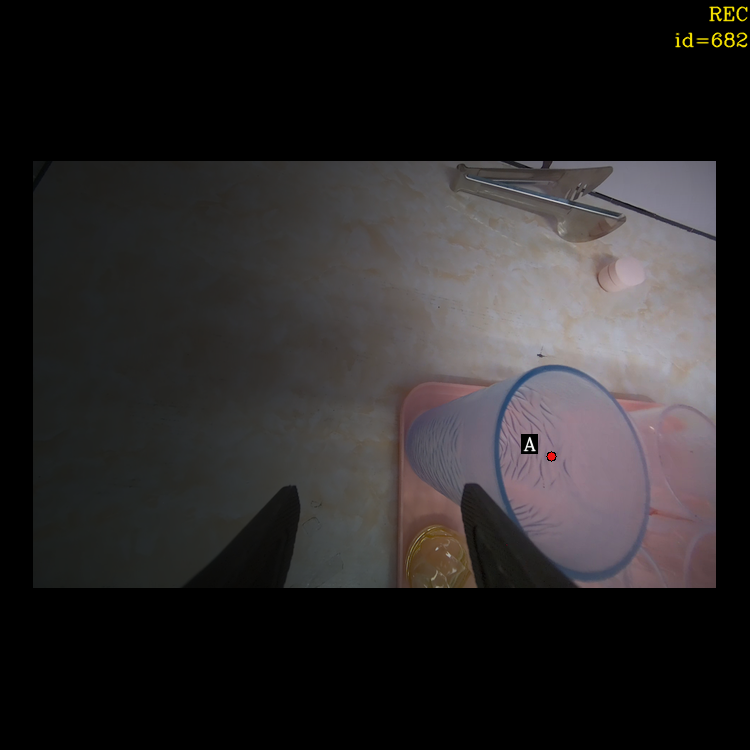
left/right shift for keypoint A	0.113 metres to the right
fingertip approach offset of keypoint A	0.050 metres
